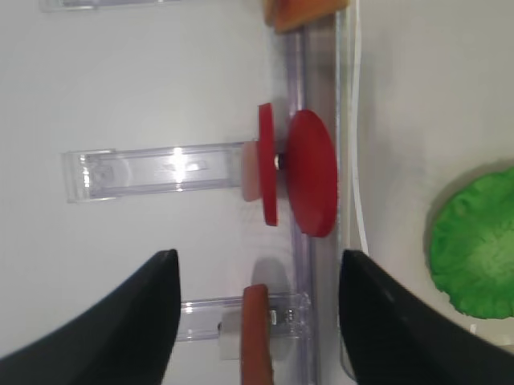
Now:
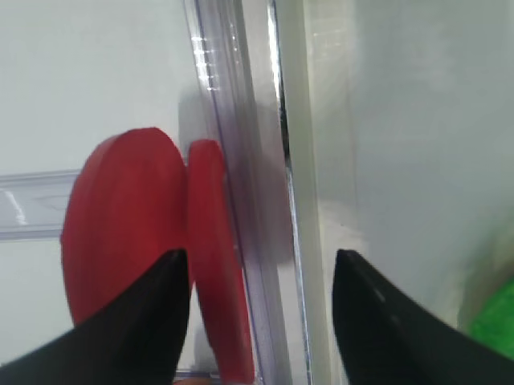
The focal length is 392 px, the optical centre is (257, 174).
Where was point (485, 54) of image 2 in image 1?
[427, 81]
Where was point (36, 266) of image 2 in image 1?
[148, 218]
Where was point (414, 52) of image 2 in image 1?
[394, 80]
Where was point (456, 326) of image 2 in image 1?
[424, 244]
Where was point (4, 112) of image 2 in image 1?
[153, 108]
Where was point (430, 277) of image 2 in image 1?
[407, 211]
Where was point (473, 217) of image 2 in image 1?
[428, 171]
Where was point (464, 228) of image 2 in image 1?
[424, 178]
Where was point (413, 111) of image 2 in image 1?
[394, 110]
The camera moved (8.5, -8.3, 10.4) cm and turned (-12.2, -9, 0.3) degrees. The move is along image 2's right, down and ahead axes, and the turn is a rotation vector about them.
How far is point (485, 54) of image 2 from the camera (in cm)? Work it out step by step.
In image 1: (427, 81)
Lens distortion: small
Corrected for the turn = (427, 81) rotated by (12.2, 9, -0.3) degrees = (524, -28)
Parallax in y = -28 − 54 = -82 px
Pixels from centre = -28 − 174 = -202 px
Depth = (focal length × move down − pixels from centre × move ahead) / parallax = (392 × (-8.3) − (-202) × 10.4) / (-82) = (-3253.6 − (-2100.8)) / (-82) = -1152.8 / (-82) = 14.1 cm
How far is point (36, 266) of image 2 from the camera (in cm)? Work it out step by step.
In image 1: (148, 218)
Lens distortion: small
Corrected for the turn = (148, 218) rotated by (12.2, 9, -0.3) degrees = (212, 134)
Parallax in x = 212 − 36 = 176 px
Pixels from centre = 212 − 257 = -45 px
Depth = (focal length × move right − pixels from centre × move ahead) / parallax = (392 × 8.5 − (-45) × 10.4) / 176 = (3332 − (-468)) / 176 = 3800 / 176 = 21.6 cm
